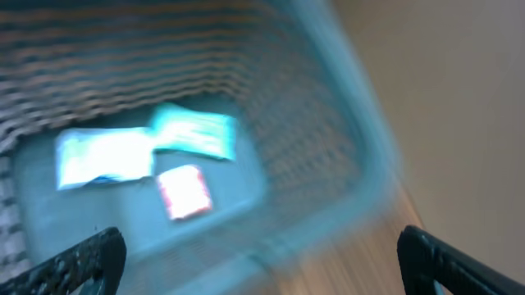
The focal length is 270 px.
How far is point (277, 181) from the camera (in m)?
0.459
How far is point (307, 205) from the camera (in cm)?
38.6
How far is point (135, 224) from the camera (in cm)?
39.4
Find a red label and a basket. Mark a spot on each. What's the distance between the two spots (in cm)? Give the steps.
Red label: at (184, 190), depth ~ 42.0 cm
Basket: at (328, 156), depth ~ 34.4 cm
Gap in the image plane ~ 21.5 cm
Depth gap = 42.0 - 34.4 = 7.6 cm
Distance = sqrt(gap in the image plane**2 + depth gap**2) = sqrt(21.5**2 + 7.6**2) = 22.8 cm
